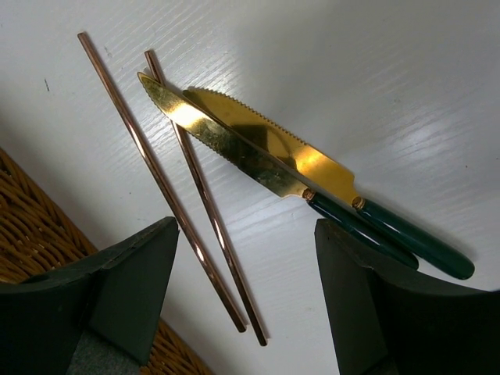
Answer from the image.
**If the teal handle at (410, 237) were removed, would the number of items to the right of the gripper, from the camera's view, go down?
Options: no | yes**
yes

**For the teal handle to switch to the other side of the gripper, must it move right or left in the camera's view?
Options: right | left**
left

